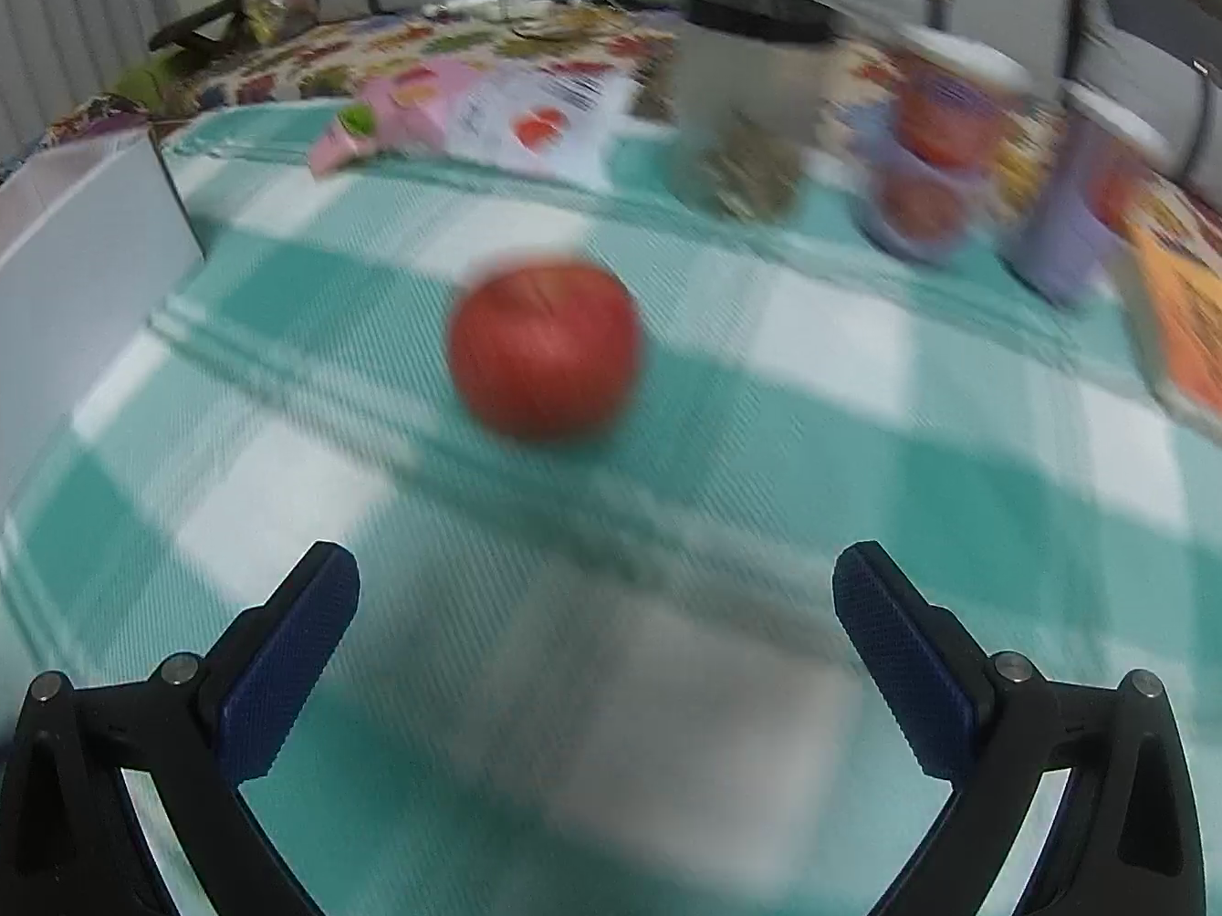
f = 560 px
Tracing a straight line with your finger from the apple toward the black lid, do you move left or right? right
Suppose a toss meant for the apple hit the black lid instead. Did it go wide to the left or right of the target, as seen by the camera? right
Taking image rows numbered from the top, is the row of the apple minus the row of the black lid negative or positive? positive
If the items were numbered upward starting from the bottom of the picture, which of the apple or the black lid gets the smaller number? the apple
